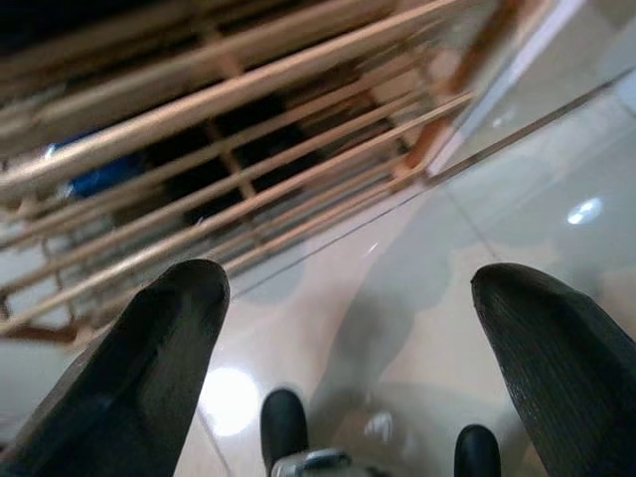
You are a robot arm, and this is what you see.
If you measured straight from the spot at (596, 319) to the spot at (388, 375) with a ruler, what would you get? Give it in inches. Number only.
24.8
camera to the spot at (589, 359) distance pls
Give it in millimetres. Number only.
64
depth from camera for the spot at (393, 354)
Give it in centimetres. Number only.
66.9
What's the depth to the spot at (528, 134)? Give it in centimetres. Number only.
80.7
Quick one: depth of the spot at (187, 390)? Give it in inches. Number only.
3.0
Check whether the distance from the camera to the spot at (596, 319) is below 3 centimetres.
No.
